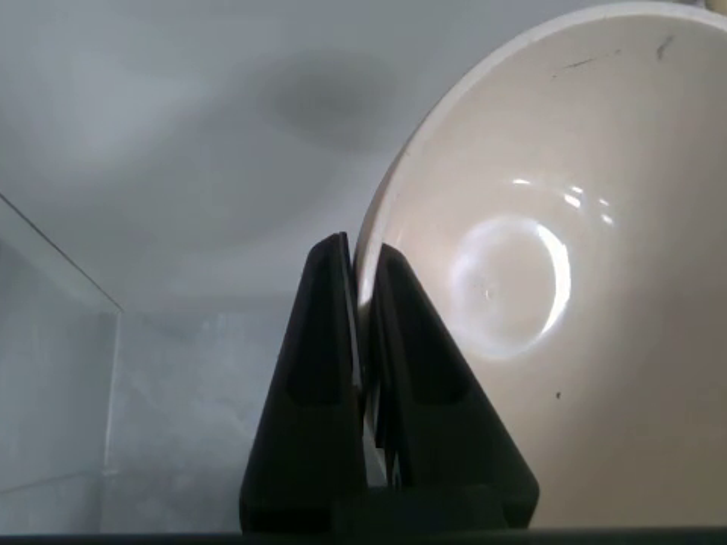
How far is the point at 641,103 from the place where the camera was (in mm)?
164

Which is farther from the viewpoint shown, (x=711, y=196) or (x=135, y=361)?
(x=135, y=361)

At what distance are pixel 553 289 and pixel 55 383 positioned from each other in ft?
1.757

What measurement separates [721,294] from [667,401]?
4.1 centimetres

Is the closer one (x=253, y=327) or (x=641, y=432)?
(x=641, y=432)

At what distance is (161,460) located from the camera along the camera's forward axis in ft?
2.255

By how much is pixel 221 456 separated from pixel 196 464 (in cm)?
3.8

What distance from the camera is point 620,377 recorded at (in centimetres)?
18.9

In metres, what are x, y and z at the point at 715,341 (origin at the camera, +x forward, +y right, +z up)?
(0.179, 0.120, -0.024)

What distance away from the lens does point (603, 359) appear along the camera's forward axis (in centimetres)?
19.2

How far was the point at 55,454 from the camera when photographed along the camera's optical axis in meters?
0.515

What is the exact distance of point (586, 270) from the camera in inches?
7.57

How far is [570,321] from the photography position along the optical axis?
194mm

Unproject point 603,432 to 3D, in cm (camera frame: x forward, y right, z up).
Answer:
(18.3, 8.5, -5.7)

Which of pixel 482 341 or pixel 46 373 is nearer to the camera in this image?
pixel 482 341

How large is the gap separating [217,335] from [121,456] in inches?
8.56

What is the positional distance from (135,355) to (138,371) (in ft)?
0.082

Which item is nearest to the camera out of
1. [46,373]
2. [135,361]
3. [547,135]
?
[547,135]

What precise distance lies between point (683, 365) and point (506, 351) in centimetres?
6.0

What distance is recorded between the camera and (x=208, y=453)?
27.80 inches

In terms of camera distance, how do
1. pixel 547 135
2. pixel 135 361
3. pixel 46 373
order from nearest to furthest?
1. pixel 547 135
2. pixel 46 373
3. pixel 135 361

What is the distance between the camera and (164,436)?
27.40 inches

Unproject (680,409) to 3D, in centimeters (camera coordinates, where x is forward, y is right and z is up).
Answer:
(17.8, 10.9, -4.7)
